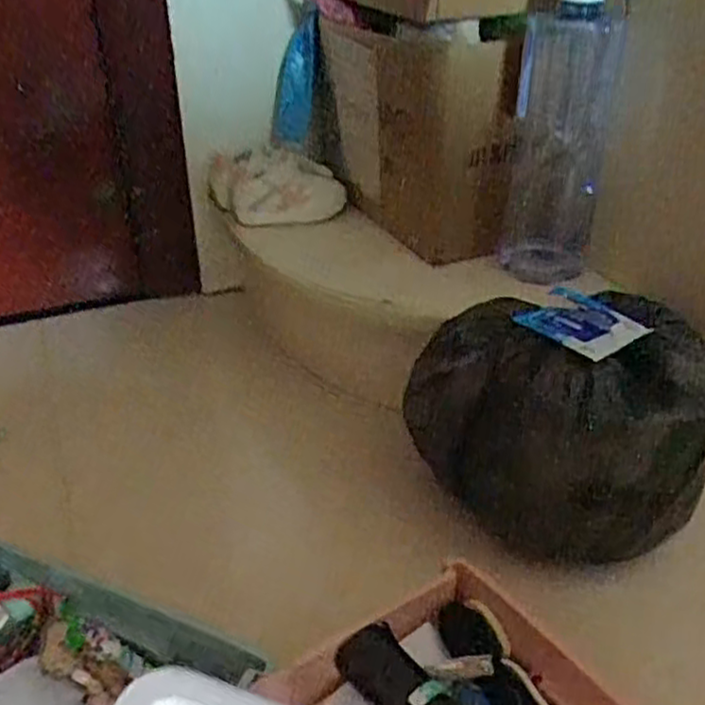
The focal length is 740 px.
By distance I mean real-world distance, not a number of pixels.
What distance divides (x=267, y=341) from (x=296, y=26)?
0.395 metres

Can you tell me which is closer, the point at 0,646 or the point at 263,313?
the point at 0,646

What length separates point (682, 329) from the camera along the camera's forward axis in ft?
1.926

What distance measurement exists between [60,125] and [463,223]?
54.1cm

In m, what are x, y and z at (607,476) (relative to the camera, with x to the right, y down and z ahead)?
(0.196, 0.096, 0.569)

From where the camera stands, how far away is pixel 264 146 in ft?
3.008

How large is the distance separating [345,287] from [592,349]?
329 mm

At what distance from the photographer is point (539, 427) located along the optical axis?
1.894 feet

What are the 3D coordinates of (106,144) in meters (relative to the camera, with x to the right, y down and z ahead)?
(-0.322, -0.273, 0.967)

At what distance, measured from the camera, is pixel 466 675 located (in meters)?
0.504

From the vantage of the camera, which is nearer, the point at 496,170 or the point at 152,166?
the point at 496,170

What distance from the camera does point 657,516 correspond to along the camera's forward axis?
586mm

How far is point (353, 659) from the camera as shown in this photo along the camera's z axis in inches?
19.56

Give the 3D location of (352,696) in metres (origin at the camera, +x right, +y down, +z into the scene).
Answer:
(0.000, 0.228, 0.488)

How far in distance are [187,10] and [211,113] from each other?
0.387 ft

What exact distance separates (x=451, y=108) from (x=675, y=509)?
45.6cm

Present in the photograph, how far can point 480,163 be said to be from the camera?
751 millimetres

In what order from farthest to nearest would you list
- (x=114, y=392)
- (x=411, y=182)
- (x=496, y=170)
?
(x=114, y=392) > (x=411, y=182) > (x=496, y=170)

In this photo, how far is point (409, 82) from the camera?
0.773m

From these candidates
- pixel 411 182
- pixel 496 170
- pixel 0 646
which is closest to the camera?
pixel 0 646

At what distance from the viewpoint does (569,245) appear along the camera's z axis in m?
0.808

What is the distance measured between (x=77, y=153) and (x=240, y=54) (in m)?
0.260
